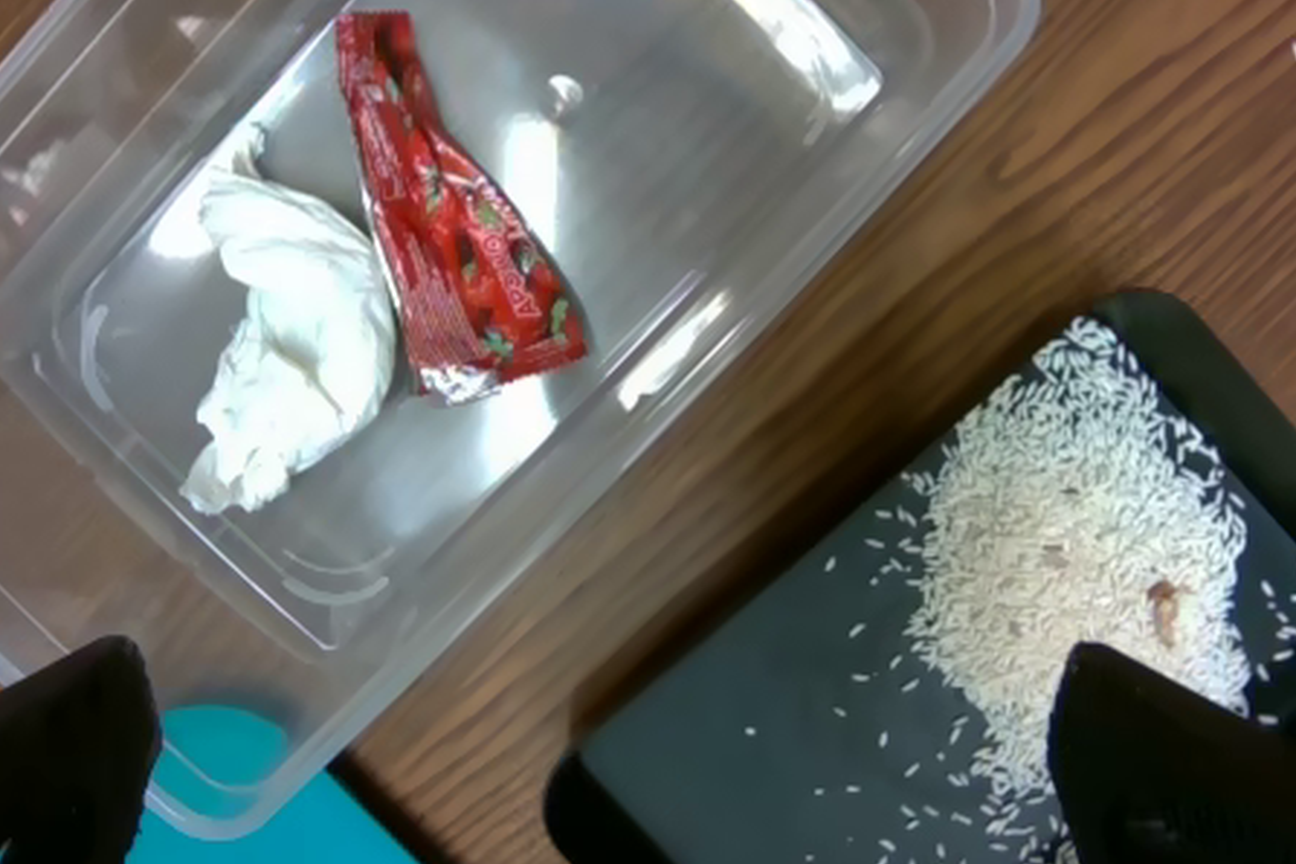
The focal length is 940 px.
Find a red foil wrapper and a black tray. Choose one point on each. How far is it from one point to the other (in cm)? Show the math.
Red foil wrapper: at (479, 291), depth ~ 31.5 cm
Black tray: at (705, 787), depth ~ 35.4 cm
Offset across the image ~ 20.1 cm
Depth offset = 35.4 - 31.5 = 3.9 cm
Straight-line distance = sqrt(offset across the image**2 + depth offset**2) = sqrt(20.1**2 + 3.9**2) = 20.5 cm
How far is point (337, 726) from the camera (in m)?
0.252
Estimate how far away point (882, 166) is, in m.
0.242
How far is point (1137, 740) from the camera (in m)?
0.080
